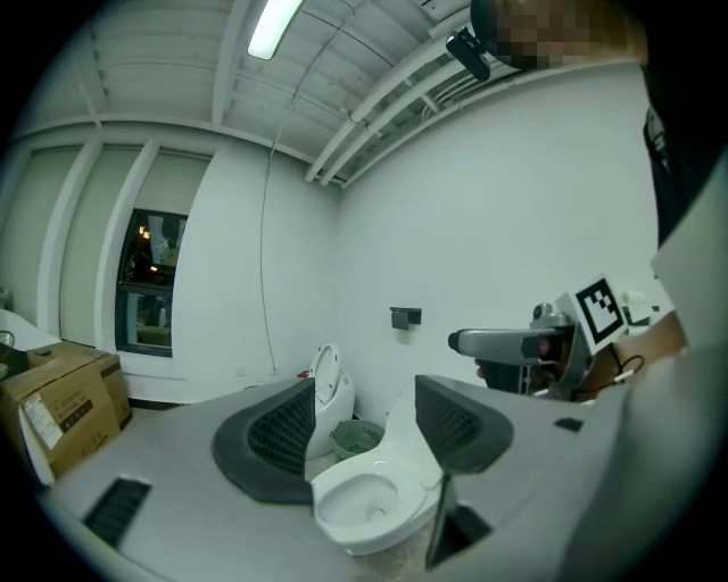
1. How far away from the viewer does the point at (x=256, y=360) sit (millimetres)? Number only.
1418
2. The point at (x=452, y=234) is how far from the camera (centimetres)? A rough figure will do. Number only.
91
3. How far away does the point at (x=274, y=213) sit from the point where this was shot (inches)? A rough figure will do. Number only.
62
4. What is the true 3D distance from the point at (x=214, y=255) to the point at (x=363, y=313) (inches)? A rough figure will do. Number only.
57
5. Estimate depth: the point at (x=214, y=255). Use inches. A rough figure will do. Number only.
49
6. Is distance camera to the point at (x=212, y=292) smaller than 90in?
Yes.
